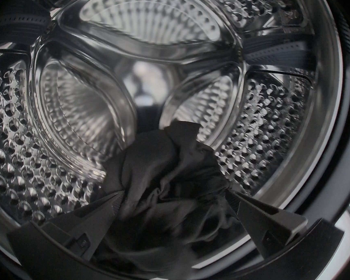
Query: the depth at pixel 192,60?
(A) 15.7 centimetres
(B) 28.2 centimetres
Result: (A) 15.7 centimetres
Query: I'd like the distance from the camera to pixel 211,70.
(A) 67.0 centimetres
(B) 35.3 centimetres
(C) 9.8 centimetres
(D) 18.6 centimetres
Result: (D) 18.6 centimetres
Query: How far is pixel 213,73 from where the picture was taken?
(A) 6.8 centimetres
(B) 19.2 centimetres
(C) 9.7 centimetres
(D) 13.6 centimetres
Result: (B) 19.2 centimetres
